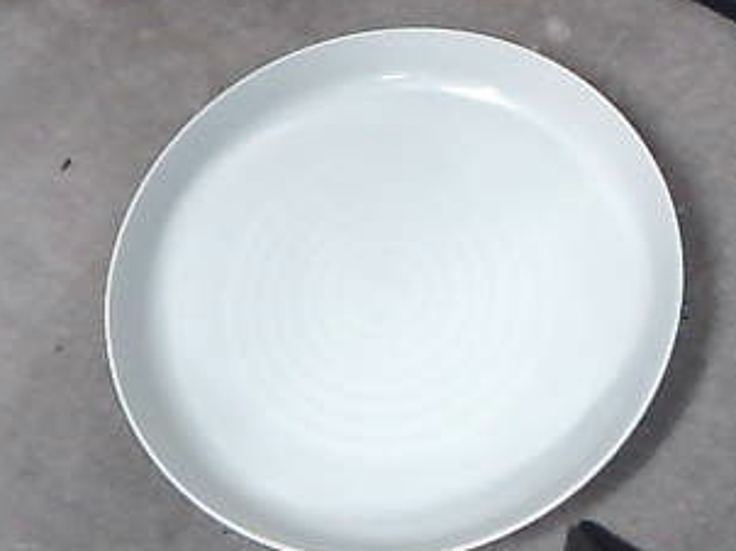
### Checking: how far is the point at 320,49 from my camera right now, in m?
0.395 meters or so.

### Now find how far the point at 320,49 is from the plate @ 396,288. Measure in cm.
It's about 9.3 centimeters.

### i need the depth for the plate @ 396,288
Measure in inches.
That's 14.6 inches.

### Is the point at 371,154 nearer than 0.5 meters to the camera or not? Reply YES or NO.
YES.

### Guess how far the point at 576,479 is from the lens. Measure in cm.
32.3 centimeters from the camera.

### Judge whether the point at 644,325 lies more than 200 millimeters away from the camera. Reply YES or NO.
YES.

